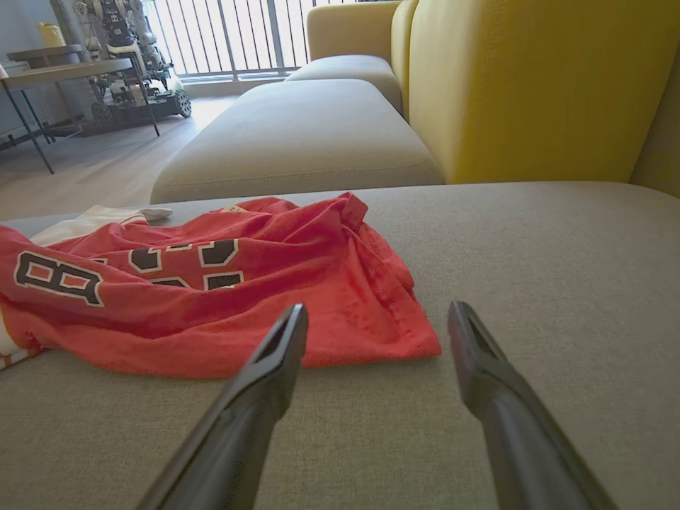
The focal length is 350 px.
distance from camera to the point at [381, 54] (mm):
2171
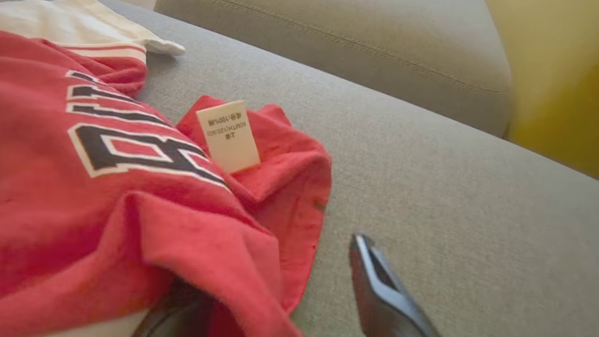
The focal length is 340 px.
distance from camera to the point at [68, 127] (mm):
135
